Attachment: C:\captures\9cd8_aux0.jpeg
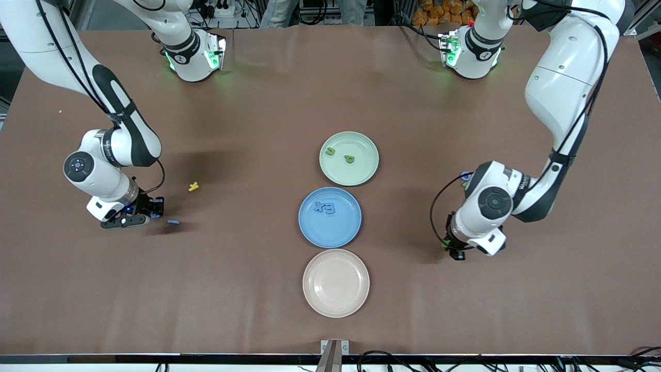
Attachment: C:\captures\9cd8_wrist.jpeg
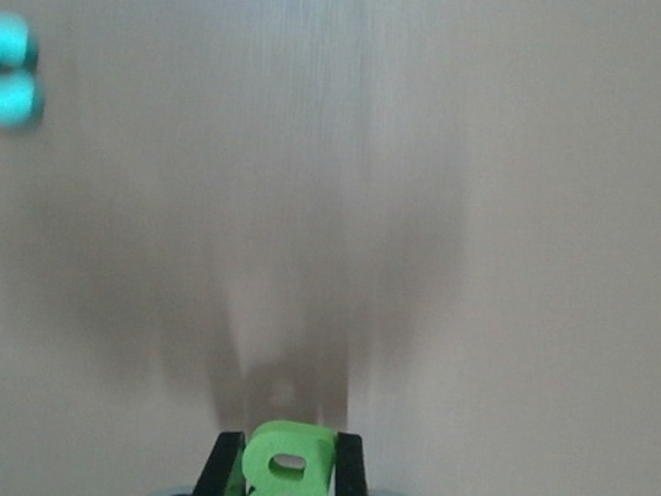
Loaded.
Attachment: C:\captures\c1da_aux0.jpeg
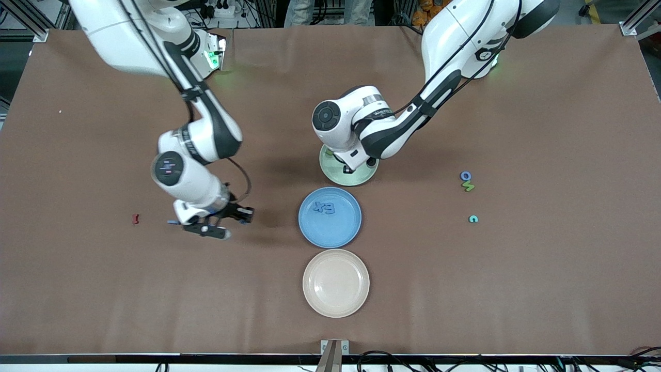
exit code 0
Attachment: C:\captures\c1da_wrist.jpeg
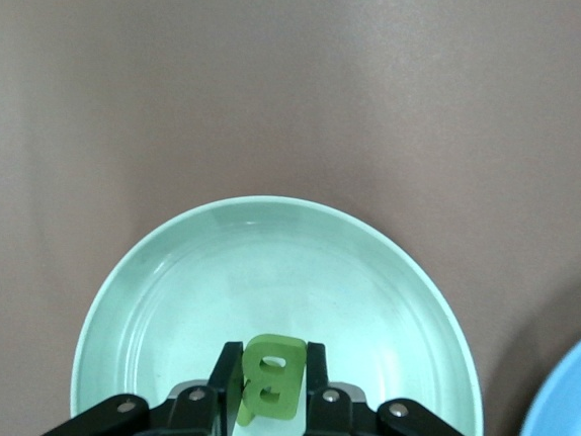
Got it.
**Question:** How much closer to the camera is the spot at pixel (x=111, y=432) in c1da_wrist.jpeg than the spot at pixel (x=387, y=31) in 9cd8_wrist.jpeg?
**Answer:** 6.7 cm

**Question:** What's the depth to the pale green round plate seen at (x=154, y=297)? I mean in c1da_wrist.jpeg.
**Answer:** 21.1 cm

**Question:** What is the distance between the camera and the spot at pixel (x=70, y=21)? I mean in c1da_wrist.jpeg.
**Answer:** 25.4 cm

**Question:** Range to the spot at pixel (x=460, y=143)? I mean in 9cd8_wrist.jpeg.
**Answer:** 17.1 cm

